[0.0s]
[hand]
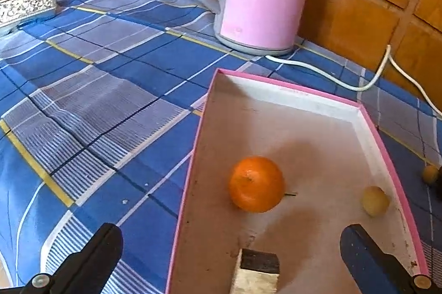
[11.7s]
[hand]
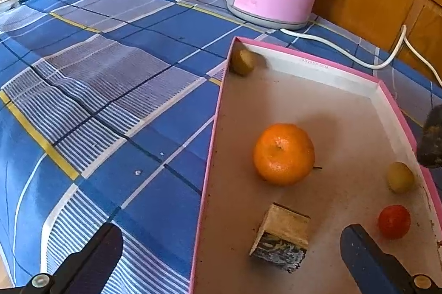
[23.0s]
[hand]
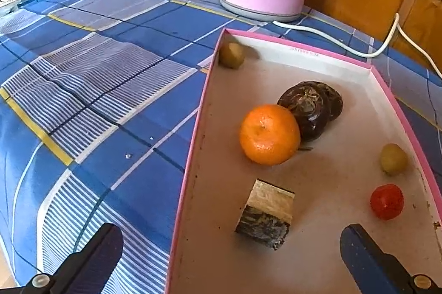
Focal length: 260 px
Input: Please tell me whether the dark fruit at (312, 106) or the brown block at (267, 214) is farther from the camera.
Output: dark fruit
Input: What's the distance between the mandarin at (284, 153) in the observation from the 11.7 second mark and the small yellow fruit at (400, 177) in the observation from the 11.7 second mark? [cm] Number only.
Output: 11.6
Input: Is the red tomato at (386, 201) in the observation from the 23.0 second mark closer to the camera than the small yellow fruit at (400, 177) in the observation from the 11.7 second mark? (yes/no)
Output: yes
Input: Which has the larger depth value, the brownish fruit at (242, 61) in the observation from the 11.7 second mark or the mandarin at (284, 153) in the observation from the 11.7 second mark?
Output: brownish fruit
